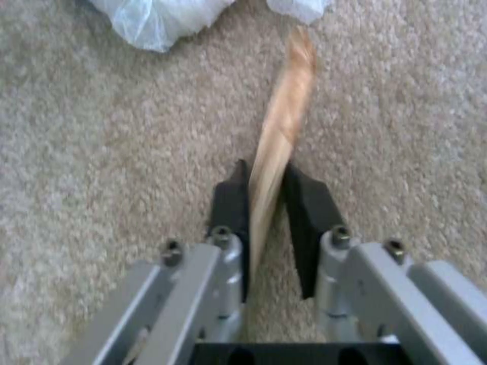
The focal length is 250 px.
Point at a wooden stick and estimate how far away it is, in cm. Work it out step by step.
Position in the image: (289, 99)
Edge pixels: (258, 148), (290, 158)
Size in the image = sqrt((290 - 258)^2 + (158 - 148)^2) = 34 px
Actual size ≈ 1.6 cm
Distance from the camera = focal length * actual size / size in the image = 250 * 1.6 / 34 = 11.8 cm
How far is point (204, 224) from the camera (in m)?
0.125
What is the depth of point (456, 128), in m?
0.133
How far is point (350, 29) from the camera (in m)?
0.149
